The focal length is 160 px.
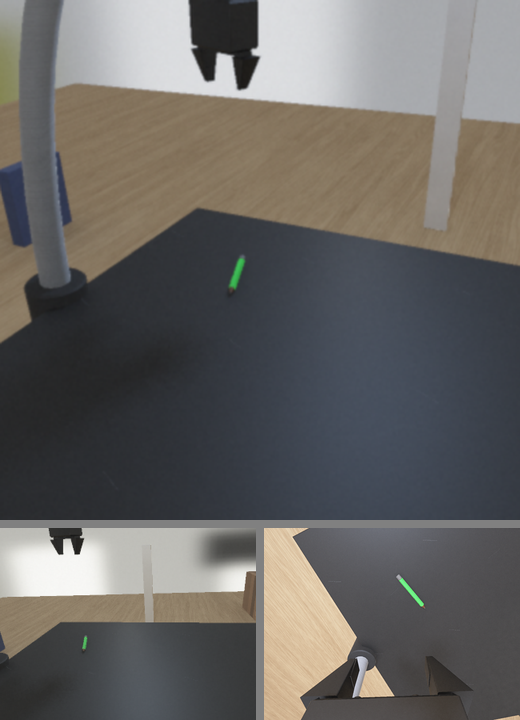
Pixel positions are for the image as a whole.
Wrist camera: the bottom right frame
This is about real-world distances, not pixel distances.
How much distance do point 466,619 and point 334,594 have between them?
36.6cm

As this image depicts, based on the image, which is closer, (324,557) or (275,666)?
(324,557)

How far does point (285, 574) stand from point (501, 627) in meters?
1.530

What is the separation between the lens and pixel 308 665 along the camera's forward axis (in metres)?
1.808

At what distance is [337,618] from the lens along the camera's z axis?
148.7cm

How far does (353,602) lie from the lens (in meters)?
0.426

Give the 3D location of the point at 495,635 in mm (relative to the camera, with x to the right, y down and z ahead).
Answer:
(308, 34, 442)

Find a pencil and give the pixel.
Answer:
[410, 590]

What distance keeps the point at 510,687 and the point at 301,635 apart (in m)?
1.711

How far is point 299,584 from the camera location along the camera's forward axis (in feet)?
4.439

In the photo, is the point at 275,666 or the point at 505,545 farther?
the point at 275,666

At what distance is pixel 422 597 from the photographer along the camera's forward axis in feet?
1.323

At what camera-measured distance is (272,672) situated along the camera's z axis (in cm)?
190.1

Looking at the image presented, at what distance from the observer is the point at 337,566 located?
1.254 feet

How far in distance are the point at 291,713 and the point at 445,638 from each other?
270.3 centimetres

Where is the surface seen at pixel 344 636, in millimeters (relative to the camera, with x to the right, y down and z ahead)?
(-468, 120, 1579)

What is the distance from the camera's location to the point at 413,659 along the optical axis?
0.508 meters
